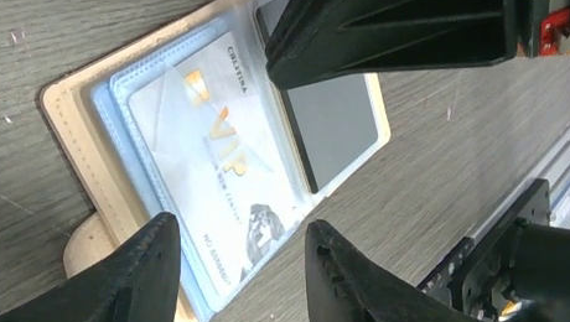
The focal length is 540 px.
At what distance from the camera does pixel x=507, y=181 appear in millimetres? 459 mm
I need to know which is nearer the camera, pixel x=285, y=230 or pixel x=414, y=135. pixel x=285, y=230
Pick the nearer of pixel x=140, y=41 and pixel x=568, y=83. pixel x=140, y=41
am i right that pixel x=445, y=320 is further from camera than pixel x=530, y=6 nope
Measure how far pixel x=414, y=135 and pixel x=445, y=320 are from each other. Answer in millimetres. 258 mm
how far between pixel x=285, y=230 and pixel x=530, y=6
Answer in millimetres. 124 mm
